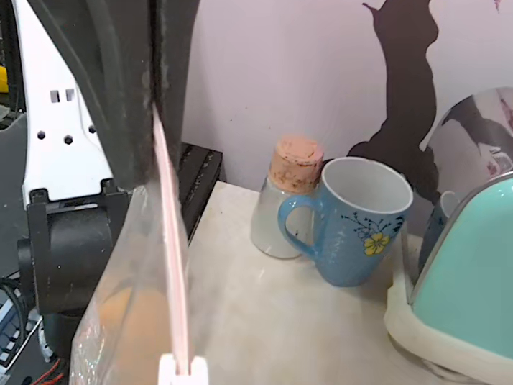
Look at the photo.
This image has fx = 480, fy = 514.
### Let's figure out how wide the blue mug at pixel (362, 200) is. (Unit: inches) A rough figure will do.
~5 inches

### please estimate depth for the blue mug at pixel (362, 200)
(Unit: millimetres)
~464 millimetres

